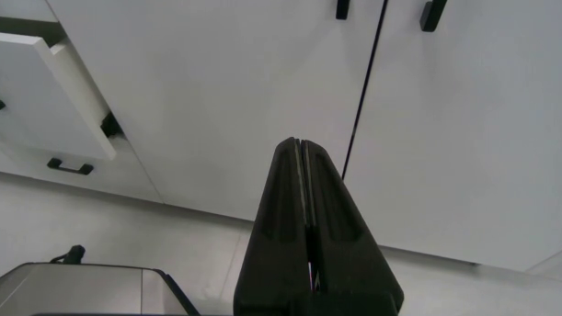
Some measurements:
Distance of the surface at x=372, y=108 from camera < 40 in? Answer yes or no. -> yes
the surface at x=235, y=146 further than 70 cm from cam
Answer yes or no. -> no
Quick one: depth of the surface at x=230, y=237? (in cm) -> That's 77.7 cm.
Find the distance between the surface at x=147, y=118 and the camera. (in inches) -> About 20.1 in from the camera.
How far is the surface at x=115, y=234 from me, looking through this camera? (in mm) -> Depth: 783 mm.
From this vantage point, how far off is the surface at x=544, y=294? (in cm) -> It's 70.4 cm away.
